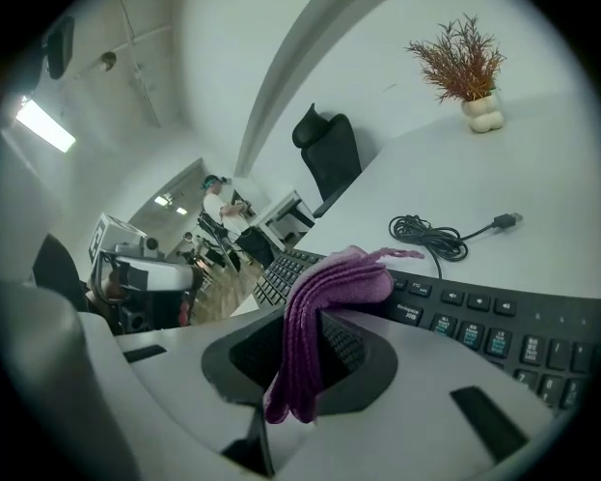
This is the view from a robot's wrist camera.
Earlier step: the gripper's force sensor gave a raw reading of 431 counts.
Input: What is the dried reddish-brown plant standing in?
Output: A white, bubble-shaped vase
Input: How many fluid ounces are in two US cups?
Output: Two US cups hold 16 US fluid ounces.
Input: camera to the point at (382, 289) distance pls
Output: 10.4 cm
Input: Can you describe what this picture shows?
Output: A wide-angle view from a gripper shows a folded piece of fabric in front of a black keyboard on a white desk, with a coiled cable, a potted plant, an office chair and a room with someone standing in the background.
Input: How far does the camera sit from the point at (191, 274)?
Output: 11.5 cm
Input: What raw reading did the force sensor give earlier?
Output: 431 counts
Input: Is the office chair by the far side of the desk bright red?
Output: No, that office chair is black.
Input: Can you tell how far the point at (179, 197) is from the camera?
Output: 347.9 cm
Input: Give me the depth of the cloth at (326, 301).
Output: 9.8 cm
